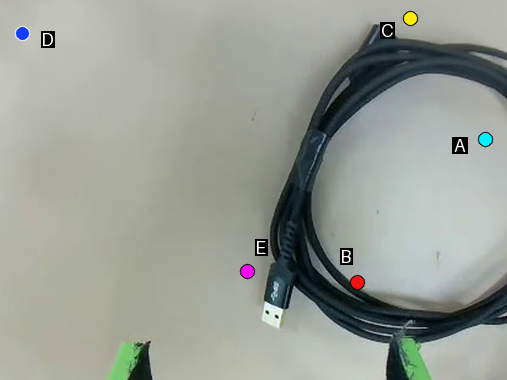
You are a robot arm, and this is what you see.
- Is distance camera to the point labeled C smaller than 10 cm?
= No.
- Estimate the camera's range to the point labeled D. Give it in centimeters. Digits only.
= 23.2
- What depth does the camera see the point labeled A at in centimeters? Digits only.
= 22.2
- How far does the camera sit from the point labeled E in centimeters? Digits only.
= 24.1
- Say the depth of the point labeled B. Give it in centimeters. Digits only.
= 23.7
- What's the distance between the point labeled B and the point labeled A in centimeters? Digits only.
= 10.8
